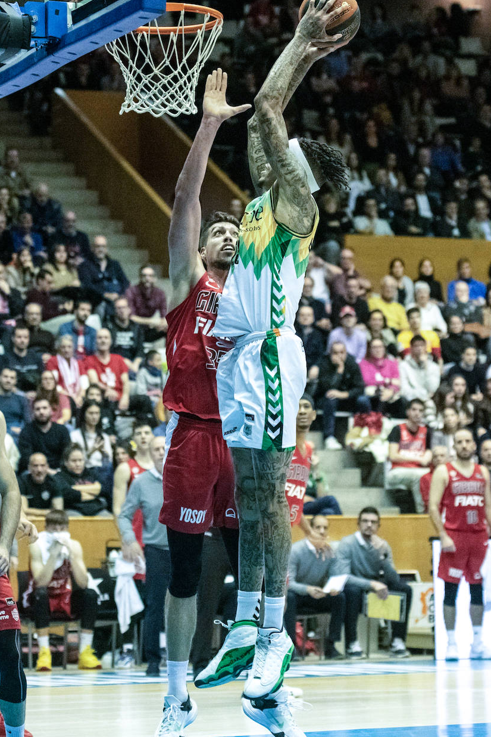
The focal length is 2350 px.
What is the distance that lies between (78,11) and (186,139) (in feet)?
82.9

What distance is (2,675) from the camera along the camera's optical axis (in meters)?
11.2

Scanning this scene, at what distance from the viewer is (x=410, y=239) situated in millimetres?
35634

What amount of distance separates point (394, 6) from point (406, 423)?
22500 millimetres

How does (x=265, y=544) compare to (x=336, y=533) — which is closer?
(x=265, y=544)

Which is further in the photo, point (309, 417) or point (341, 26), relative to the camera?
point (309, 417)

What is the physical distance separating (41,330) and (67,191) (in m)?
10.4

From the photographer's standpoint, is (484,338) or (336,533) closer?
(336,533)

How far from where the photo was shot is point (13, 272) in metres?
29.5

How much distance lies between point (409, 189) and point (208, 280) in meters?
27.0

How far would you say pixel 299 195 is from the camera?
10190 mm

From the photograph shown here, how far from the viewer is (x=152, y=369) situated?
27.9 m

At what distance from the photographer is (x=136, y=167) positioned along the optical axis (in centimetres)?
4054

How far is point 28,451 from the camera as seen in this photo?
24120mm

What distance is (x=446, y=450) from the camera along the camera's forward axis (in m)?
27.4

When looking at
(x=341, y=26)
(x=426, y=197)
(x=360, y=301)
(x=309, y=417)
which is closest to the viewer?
(x=341, y=26)

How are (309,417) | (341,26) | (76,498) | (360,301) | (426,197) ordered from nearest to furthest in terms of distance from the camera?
(341,26)
(309,417)
(76,498)
(360,301)
(426,197)

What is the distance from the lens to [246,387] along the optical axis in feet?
34.0

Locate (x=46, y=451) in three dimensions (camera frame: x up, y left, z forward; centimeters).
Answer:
(-86, 206, 2435)

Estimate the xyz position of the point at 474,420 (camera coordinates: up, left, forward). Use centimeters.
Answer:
(-66, -290, 2977)

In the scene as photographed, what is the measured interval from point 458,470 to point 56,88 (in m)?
16.6

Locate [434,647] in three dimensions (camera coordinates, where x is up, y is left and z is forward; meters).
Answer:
(-2.80, -1.90, 23.60)

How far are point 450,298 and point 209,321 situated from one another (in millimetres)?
22736
